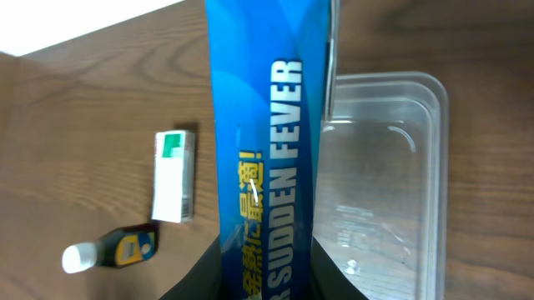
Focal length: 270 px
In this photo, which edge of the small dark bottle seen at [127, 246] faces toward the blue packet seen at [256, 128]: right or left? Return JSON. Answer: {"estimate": "right"}
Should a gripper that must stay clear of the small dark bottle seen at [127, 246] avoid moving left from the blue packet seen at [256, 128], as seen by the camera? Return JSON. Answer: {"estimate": "yes"}
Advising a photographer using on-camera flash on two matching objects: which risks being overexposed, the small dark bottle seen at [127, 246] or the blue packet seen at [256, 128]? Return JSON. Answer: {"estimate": "the blue packet"}
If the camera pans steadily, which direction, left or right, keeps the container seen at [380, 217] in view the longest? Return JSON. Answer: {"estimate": "right"}
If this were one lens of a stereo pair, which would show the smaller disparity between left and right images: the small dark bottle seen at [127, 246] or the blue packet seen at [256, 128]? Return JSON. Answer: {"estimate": "the small dark bottle"}
